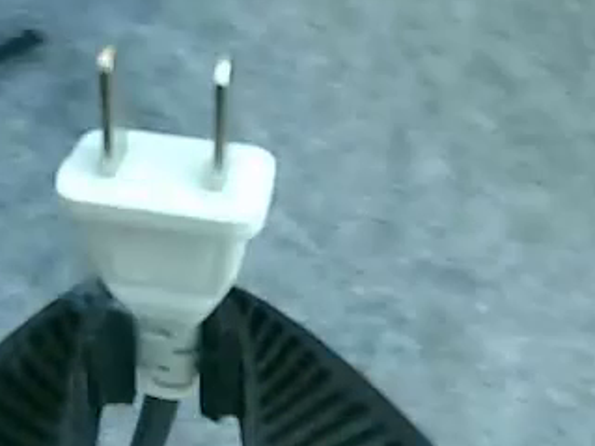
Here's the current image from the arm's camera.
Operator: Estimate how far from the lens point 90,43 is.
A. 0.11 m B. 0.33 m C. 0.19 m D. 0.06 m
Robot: C. 0.19 m
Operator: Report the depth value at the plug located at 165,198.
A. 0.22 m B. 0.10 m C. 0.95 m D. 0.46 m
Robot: B. 0.10 m
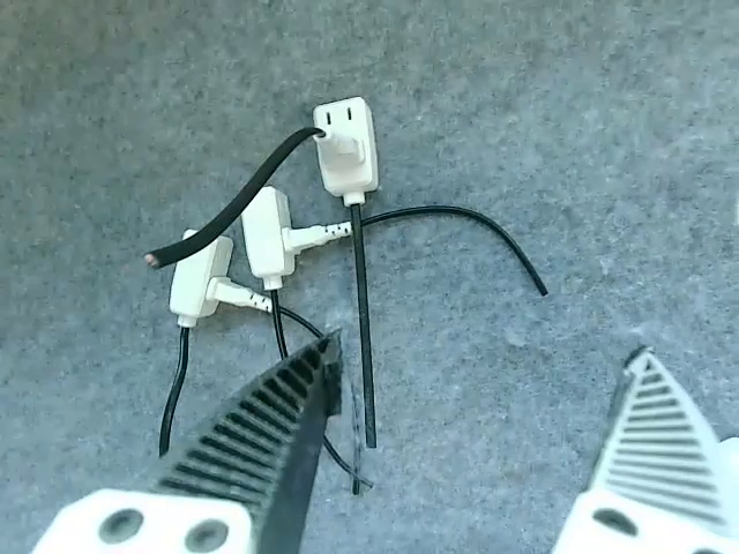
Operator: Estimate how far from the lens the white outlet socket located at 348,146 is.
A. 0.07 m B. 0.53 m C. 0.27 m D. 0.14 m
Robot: C. 0.27 m
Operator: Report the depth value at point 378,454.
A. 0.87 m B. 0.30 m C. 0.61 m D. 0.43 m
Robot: B. 0.30 m
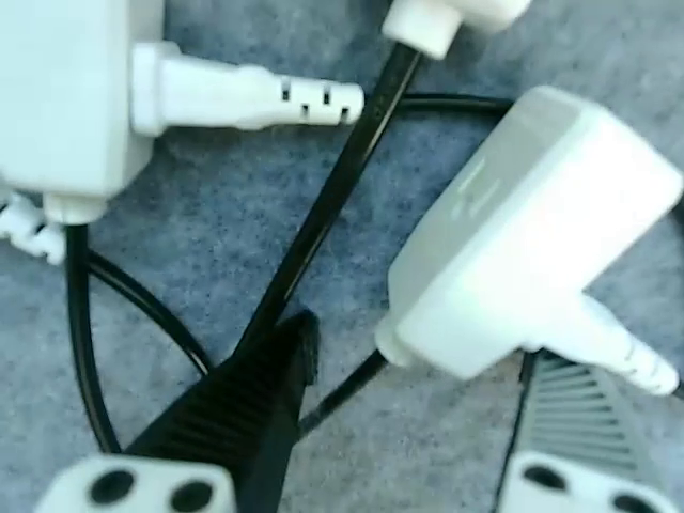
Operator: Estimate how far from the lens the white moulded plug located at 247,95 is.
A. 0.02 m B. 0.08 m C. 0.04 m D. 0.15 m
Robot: B. 0.08 m
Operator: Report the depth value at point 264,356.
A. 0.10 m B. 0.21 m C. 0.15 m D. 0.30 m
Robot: A. 0.10 m
